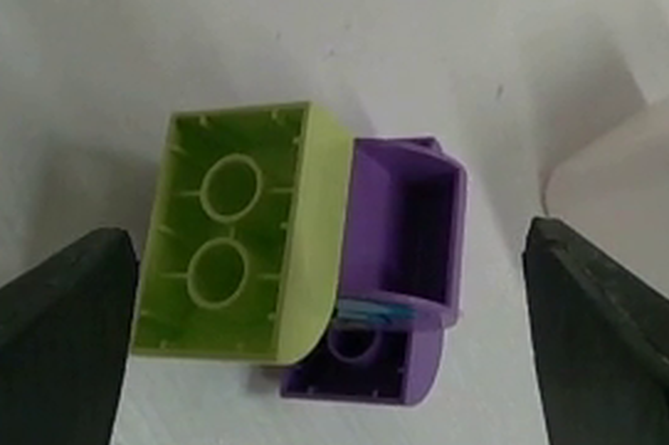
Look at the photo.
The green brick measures 35 mm across.
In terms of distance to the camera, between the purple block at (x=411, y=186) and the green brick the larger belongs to the purple block.
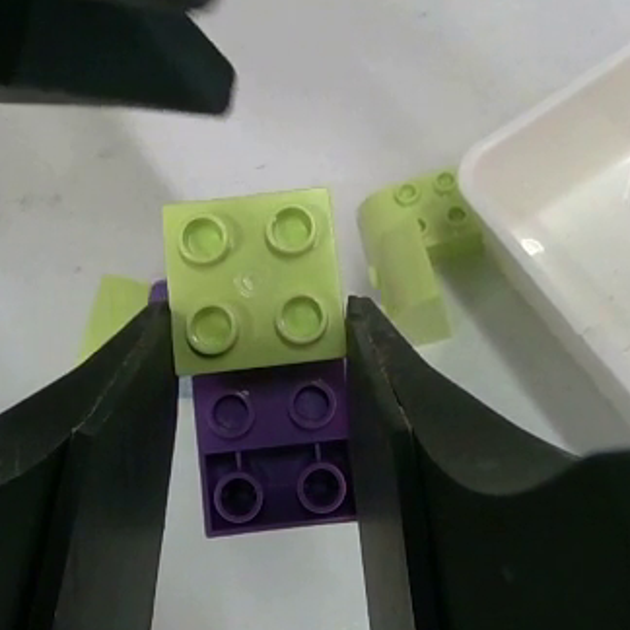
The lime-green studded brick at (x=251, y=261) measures 31 mm across.
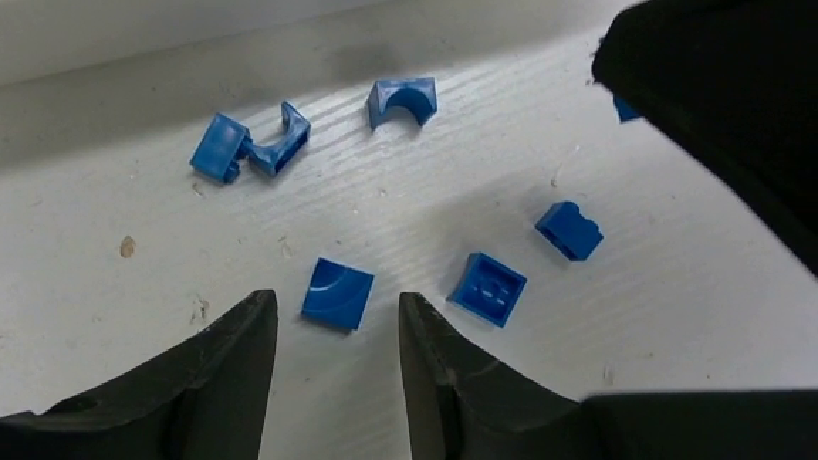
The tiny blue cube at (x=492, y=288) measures 17 mm across.
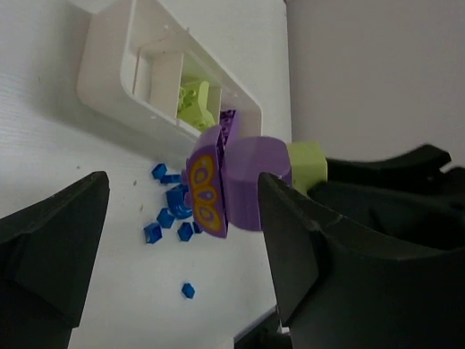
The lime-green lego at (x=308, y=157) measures 19 mm across.
